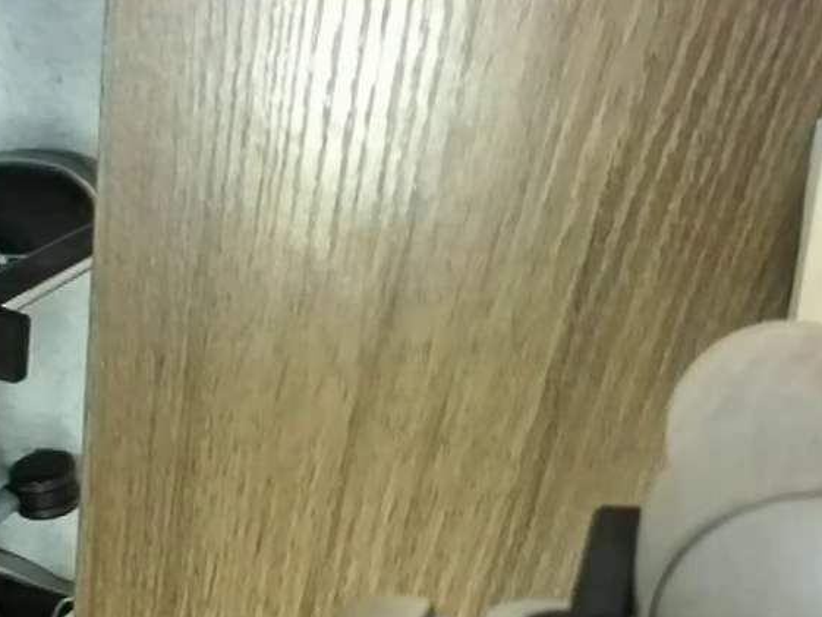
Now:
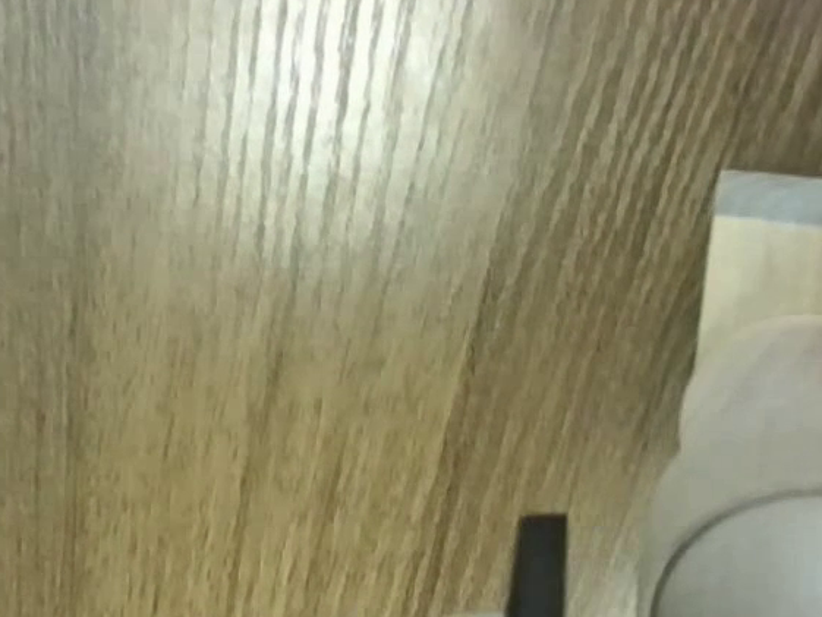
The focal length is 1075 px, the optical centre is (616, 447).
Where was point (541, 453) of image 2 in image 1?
[638, 392]
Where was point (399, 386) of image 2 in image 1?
[506, 326]
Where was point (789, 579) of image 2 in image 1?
moved
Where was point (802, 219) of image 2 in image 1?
out of view
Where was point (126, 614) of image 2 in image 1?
[230, 553]
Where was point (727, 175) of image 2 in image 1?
out of view
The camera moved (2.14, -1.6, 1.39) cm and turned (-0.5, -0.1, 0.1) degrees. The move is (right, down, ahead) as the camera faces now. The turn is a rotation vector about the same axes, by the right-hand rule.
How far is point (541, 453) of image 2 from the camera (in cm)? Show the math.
Match in image 1: (638, 392)
Lens distortion: small
Without the rotation = (638, 392) rotated by (0.5, 0.1, -0.1) degrees = (640, 383)
Shift in x = 640 - 541 = 99 px
Pixels from centre = 640 - 616 = 24 px
Depth = (focal length * move right - pixels from centre * move ahead) / shift = (1075 * 2.14 - 24 * 1.39) / 99 = (2300.5 - 33.36) / 99 = 2267.14 / 99 = 22.9 cm
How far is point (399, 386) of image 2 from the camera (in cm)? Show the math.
Match in image 1: (506, 326)
Lens distortion: small
Without the rotation = (506, 326) rotated by (0.5, 0.1, -0.1) degrees = (508, 317)
Shift in x = 508 - 399 = 109 px
Pixels from centre = 508 - 616 = -108 px
Depth = (focal length * move right - pixels from centre * move ahead) / shift = (1075 * 2.14 - (-108) * 1.39) / 109 = (2300.5 - (-150.12)) / 109 = 2450.62 / 109 = 22.5 cm
